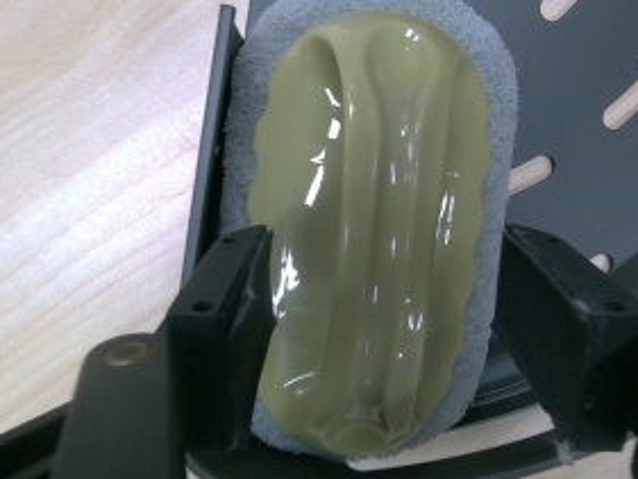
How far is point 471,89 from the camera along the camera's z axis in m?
0.119

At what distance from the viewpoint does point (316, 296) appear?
122 mm

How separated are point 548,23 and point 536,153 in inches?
1.58

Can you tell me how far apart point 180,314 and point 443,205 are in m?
0.074

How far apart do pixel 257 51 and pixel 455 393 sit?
110 millimetres

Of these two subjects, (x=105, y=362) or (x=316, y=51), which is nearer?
(x=105, y=362)

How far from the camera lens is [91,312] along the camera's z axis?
0.163m

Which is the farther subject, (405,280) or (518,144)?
(518,144)

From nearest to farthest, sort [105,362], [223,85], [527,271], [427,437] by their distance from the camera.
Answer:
[105,362]
[527,271]
[223,85]
[427,437]

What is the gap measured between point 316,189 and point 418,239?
28 millimetres

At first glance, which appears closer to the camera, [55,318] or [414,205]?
[414,205]

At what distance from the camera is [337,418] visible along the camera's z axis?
0.128 metres

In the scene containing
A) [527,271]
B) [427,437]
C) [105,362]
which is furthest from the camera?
[427,437]

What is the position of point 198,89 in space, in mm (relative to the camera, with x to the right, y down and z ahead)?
(-37, -46, 151)

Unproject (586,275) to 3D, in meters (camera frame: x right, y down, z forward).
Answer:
(0.045, 0.006, 0.081)

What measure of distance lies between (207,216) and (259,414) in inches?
2.53

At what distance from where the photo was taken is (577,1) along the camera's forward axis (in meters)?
0.149

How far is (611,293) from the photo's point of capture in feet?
0.246

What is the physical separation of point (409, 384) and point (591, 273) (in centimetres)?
6.1

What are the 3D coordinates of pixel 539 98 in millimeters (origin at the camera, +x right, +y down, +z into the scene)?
(70, -45, 154)

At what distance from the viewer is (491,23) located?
14.9 centimetres

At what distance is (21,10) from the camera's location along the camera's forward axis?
14.6 centimetres

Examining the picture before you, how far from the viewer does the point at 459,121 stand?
0.119 meters
